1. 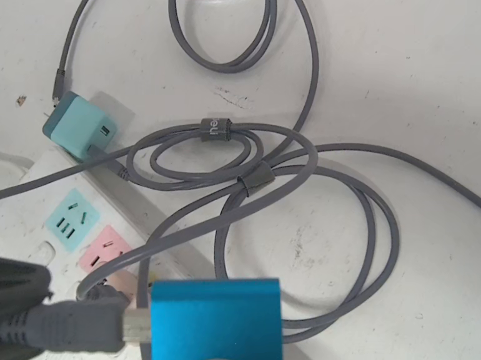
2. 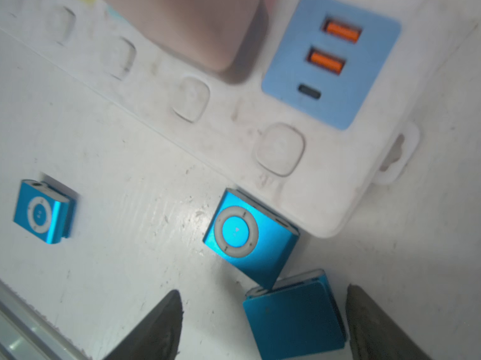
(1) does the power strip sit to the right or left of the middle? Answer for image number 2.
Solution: right
